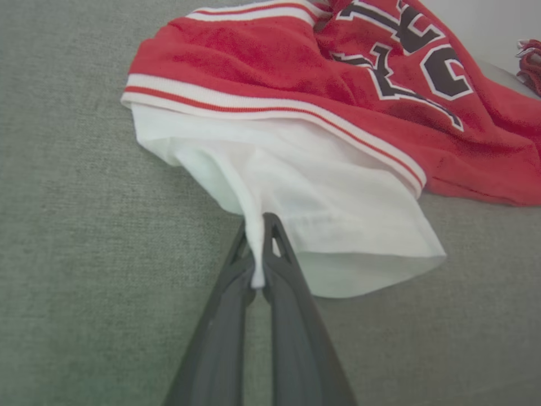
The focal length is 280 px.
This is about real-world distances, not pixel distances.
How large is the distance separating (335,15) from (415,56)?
0.067 metres

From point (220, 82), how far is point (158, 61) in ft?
0.109

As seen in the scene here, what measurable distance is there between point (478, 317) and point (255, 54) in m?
0.192

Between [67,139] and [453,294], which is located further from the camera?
[453,294]

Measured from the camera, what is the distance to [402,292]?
0.459ft

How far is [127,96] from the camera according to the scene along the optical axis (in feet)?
0.431

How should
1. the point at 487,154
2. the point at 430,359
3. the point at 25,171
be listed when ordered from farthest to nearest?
the point at 487,154 → the point at 430,359 → the point at 25,171

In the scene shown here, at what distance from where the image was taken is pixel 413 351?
0.130 m

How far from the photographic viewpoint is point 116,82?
0.141 metres

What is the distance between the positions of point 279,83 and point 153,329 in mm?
136

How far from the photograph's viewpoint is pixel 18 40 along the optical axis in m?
0.136

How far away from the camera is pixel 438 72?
197 mm

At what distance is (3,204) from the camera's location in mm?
97

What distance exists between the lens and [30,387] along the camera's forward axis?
0.263 ft

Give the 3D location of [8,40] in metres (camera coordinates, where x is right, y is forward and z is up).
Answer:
(-0.137, 0.134, 0.086)

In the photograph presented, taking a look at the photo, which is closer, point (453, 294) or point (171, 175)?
point (171, 175)

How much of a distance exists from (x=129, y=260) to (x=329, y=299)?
8.9 cm

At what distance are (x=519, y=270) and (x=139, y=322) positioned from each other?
0.224 metres

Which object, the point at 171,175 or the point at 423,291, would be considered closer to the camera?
the point at 171,175

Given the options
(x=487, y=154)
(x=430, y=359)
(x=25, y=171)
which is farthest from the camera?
(x=487, y=154)

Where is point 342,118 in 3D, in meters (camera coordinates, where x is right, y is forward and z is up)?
(0.039, 0.155, 0.046)

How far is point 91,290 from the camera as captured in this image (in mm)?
96

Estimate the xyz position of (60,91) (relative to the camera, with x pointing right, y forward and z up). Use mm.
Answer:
(-102, 128, 55)
